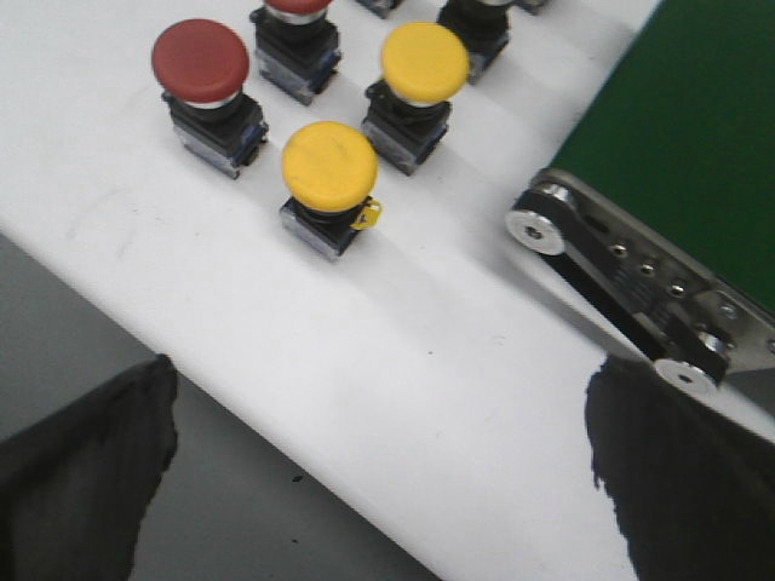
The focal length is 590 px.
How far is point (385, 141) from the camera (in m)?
0.299
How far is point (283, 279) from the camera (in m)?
0.289
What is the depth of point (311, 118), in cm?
31.6
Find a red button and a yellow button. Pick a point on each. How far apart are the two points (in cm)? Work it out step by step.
Red button: at (200, 63), depth ≈ 23.6 cm
Yellow button: at (424, 57), depth ≈ 25.0 cm
Difference across the image ≈ 9.0 cm
Depth difference = 25.0 - 23.6 = 1.4 cm
Total distance = sqrt(difference across the image^2 + depth difference^2) = sqrt(9.0^2 + 1.4^2) = 9.1 cm
